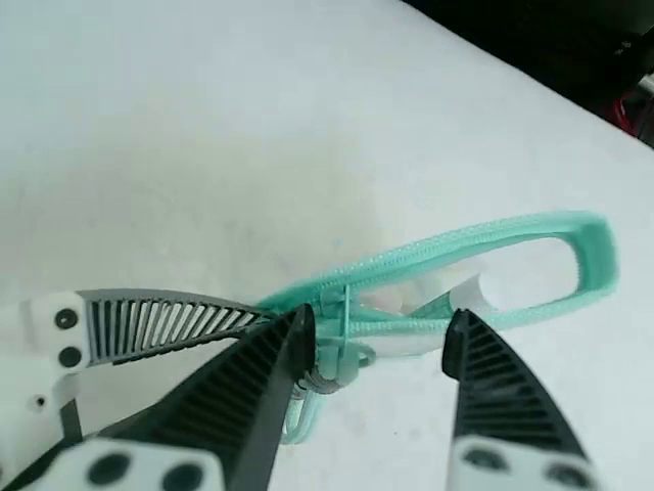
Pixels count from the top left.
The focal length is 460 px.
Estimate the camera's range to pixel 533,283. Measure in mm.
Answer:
378 mm
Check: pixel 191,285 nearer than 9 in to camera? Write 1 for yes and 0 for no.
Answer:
0
